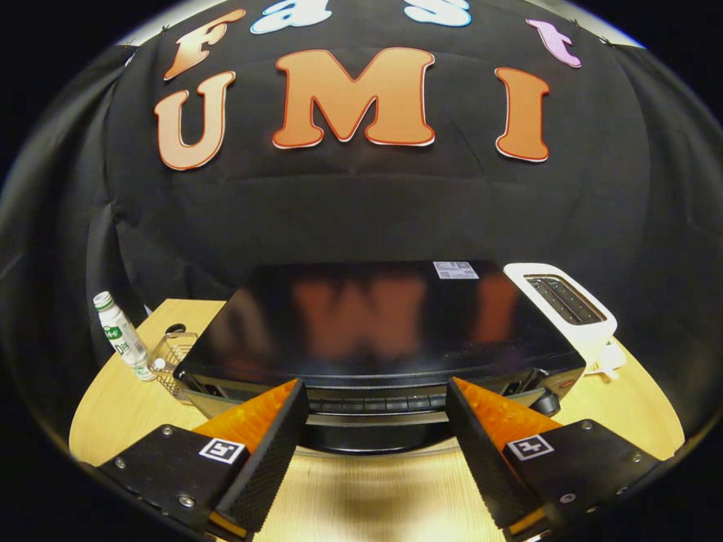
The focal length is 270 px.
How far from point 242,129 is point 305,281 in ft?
1.638

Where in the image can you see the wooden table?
(112,406)

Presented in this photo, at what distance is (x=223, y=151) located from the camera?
52.4cm

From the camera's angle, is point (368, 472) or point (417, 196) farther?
point (417, 196)

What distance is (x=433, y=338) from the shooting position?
0.590 ft

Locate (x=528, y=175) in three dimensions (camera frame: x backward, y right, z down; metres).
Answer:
(-0.509, 0.391, -0.264)

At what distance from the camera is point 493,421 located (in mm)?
85

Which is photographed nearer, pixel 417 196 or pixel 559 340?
pixel 559 340

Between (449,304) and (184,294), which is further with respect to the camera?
(184,294)

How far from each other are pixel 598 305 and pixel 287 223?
0.628m

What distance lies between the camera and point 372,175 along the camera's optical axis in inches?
21.25

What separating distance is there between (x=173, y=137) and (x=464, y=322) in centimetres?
81.3

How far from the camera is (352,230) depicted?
60.0 cm

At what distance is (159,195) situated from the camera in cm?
59.5

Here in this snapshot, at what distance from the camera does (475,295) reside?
0.233 meters

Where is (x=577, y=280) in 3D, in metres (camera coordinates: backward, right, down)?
(-0.623, 0.656, 0.027)

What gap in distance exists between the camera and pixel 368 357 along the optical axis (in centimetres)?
16.5

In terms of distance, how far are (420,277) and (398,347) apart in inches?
4.48
